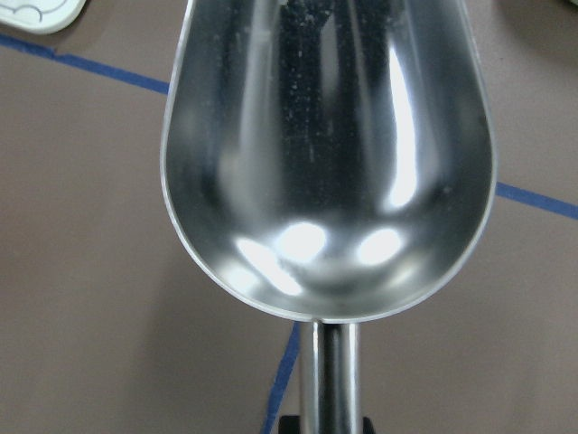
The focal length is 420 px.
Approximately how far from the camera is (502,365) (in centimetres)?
28.3

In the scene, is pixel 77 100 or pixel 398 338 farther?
pixel 77 100

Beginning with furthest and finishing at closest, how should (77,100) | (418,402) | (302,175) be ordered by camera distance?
(77,100) > (418,402) > (302,175)

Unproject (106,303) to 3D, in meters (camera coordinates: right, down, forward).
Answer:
(-0.135, 0.064, 0.305)

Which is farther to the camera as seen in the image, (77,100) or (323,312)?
(77,100)

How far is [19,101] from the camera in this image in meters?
0.34

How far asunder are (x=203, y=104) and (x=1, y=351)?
27.0 cm

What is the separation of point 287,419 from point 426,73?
0.437 feet

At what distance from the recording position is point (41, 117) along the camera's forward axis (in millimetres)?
333

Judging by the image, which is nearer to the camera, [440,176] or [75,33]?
[440,176]

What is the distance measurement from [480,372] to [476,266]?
0.07 metres

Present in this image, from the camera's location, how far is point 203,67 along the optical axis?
159mm

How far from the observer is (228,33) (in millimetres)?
161

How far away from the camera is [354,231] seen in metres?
0.15

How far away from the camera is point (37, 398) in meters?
0.30

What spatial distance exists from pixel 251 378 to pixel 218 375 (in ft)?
0.08

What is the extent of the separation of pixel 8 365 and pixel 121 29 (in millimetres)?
273

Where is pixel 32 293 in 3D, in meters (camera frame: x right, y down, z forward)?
(-0.191, 0.058, 0.309)

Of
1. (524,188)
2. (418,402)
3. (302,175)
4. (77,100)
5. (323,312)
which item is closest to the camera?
(323,312)

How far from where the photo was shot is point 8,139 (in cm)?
33.1

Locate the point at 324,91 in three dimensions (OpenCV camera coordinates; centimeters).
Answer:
(1.3, -4.7, 16.0)

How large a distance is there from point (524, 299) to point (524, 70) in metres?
0.17

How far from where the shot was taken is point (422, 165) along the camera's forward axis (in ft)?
0.50
